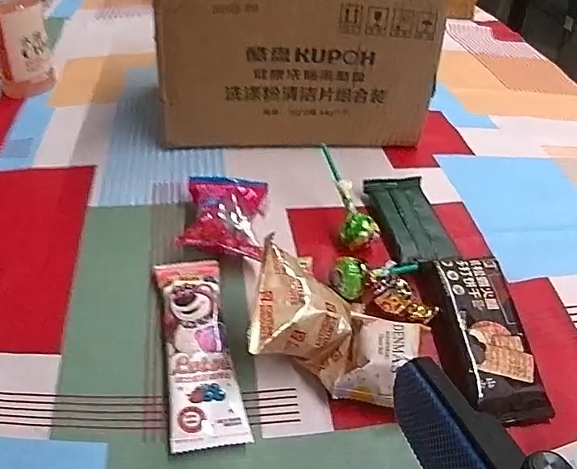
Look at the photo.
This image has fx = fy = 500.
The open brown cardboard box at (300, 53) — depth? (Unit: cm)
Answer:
36.7 cm
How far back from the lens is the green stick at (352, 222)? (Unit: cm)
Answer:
33.6 cm
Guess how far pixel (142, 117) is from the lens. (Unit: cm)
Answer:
45.5 cm
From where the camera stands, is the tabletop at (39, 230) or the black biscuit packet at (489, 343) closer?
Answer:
the black biscuit packet
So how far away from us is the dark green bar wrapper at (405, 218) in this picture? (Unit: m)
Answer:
0.361 m
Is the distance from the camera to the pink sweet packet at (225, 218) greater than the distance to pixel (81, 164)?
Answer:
no
